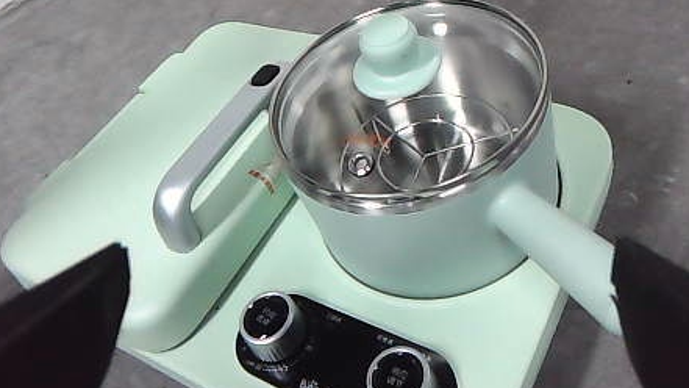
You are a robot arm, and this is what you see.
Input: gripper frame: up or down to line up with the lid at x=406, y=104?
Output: down
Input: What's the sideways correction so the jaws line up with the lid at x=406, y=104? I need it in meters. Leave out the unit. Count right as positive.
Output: 0.020
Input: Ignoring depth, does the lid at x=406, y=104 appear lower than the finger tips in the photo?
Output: no
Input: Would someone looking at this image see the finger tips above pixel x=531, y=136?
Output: no
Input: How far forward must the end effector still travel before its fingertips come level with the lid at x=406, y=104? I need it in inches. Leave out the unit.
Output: 10.2
